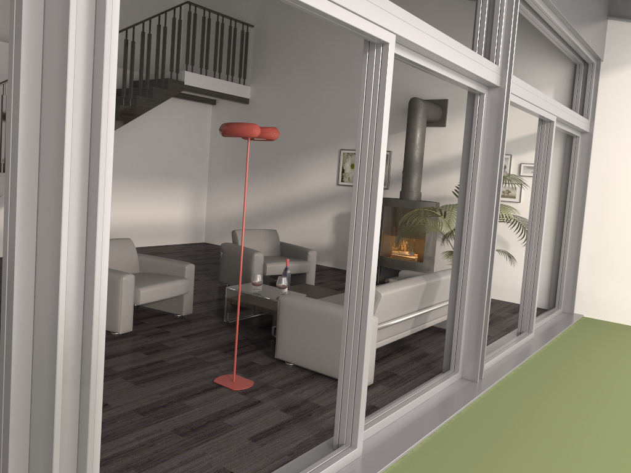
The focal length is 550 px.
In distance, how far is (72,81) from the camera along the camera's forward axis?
1.39 m

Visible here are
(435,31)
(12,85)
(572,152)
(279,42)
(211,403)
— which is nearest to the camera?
(12,85)

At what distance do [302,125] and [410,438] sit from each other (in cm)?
678

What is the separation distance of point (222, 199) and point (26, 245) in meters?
9.05

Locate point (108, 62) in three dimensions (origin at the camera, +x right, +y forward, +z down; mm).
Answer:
(-555, 1467, -411)

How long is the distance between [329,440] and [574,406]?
1901 mm

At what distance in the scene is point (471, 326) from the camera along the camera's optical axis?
4.13 m

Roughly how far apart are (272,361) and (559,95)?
4.95m

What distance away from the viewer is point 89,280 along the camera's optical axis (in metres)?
1.52

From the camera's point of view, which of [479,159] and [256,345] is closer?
[479,159]

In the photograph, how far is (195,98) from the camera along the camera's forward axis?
10.1 meters

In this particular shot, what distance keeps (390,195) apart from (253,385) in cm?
494

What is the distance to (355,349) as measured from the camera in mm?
2854

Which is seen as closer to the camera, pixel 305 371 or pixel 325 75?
pixel 305 371

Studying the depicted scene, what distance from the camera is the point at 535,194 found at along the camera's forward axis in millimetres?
5386

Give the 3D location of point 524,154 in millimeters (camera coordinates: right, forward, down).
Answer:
(2702, 7053, -790)

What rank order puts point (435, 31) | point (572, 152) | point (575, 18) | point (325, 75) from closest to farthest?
point (435, 31) < point (575, 18) < point (572, 152) < point (325, 75)

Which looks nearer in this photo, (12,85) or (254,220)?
(12,85)

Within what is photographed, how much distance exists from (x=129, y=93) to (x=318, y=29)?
3.21 meters

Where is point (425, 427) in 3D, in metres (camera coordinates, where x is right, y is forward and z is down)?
(0.66, 3.30, 1.28)

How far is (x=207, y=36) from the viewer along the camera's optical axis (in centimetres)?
909

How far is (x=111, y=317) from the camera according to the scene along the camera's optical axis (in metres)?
4.63

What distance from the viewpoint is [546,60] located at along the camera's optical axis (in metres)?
6.87
